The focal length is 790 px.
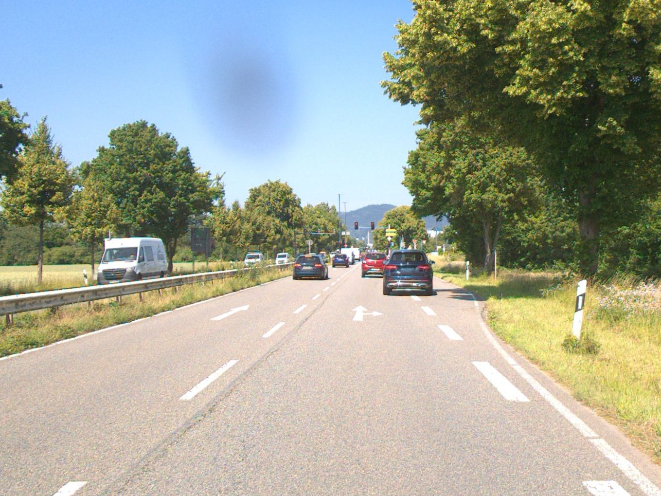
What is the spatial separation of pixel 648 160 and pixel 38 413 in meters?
21.9

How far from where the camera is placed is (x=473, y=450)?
20.2 feet

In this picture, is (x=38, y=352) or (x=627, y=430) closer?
(x=627, y=430)

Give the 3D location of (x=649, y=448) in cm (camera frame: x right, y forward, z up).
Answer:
(251, 602, -151)

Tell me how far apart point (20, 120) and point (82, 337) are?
863 inches

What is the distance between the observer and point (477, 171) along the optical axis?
42.2m

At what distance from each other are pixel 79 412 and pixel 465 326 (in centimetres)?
1047

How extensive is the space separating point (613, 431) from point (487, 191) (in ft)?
115

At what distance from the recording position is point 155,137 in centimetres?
7077

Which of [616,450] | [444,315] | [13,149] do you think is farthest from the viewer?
[13,149]

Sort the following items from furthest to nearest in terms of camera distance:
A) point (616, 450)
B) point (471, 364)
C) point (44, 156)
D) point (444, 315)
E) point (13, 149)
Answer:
point (44, 156) → point (13, 149) → point (444, 315) → point (471, 364) → point (616, 450)

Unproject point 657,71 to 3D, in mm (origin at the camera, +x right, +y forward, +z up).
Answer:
(8720, 20406, 4496)

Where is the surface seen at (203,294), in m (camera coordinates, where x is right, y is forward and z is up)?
(-4.18, 26.41, -1.46)

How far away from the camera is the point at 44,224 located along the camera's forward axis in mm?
53276

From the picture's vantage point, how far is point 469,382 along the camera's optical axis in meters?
9.34

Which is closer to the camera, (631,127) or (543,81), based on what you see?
(543,81)

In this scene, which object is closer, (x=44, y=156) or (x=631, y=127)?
(x=631, y=127)

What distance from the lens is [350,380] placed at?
950 cm

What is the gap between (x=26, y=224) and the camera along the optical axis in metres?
51.4

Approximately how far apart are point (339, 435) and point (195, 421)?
4.67ft

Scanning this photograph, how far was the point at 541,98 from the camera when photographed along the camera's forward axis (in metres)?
20.9

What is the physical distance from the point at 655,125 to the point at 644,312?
10.1 meters

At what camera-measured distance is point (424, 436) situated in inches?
262
